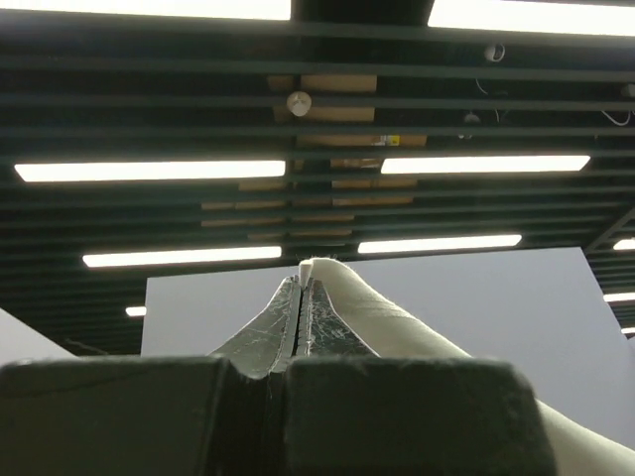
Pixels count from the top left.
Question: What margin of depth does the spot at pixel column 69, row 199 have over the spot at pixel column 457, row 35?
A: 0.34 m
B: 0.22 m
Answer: A

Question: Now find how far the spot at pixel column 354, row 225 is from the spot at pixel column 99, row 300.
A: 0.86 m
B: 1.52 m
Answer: B

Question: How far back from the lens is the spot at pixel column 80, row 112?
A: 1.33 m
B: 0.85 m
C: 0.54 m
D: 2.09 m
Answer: A

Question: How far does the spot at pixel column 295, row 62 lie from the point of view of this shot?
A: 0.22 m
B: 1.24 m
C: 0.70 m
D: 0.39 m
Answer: B

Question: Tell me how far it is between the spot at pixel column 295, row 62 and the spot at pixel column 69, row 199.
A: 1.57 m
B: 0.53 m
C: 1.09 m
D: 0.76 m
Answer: C

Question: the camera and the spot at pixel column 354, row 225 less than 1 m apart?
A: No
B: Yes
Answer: A

